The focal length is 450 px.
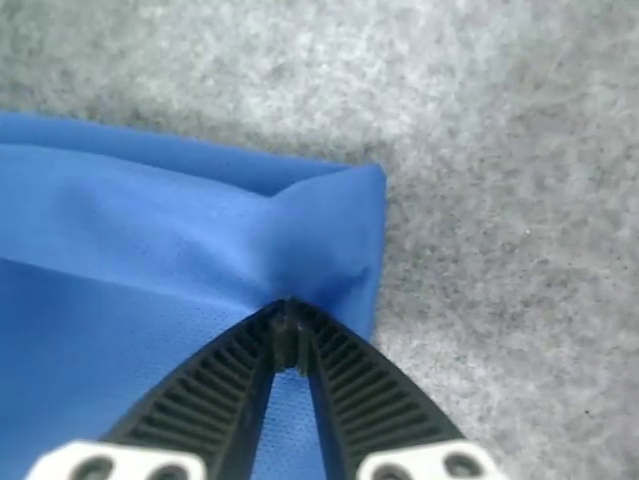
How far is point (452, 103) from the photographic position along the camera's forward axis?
106 mm

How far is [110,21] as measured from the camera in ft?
0.35

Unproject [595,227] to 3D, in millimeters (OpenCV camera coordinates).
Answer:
(64, -3, 109)

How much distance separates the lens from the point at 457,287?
0.12 meters

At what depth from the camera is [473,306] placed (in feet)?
0.38

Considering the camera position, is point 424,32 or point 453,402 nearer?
point 424,32

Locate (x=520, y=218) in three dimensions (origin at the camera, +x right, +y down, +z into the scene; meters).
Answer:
(0.047, -0.005, 0.110)

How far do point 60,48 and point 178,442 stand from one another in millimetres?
95

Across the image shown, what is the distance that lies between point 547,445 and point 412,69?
4.12 inches

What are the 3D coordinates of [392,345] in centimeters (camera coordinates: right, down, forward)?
(1.7, 2.8, 12.1)

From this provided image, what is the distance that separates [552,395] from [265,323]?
0.08m

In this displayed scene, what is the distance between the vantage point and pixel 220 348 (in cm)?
10.0

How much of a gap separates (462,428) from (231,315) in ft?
0.23

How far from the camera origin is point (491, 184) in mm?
109

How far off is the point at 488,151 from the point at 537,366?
2.27 inches

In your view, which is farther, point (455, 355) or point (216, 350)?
point (455, 355)

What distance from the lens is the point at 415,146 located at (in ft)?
0.35

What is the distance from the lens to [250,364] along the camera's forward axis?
0.10m

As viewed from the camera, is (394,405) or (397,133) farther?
(397,133)

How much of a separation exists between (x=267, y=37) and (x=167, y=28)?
2.4 cm

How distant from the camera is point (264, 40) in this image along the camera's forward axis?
105 millimetres
